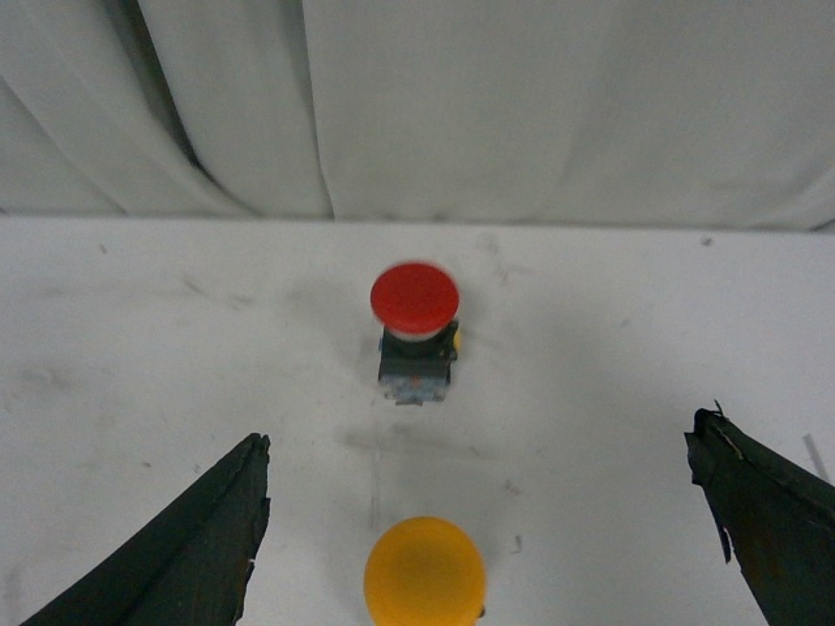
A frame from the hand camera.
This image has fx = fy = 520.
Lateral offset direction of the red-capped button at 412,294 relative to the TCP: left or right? Looks like left.
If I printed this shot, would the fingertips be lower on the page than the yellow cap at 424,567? No.
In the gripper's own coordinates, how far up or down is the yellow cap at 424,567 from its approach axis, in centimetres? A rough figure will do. Move the gripper 8 centimetres down.
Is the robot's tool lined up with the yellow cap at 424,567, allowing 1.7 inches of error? no
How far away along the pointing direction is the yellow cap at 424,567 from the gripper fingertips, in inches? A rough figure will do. 1 inch in the pointing direction.
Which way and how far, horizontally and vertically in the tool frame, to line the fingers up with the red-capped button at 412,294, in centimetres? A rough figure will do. Shift 1 centimetre left and 3 centimetres down.
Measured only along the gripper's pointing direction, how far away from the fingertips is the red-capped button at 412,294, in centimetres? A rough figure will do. It's 12 centimetres.
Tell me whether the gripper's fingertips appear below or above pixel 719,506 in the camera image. In the camera image, the gripper's fingertips are above pixel 719,506.
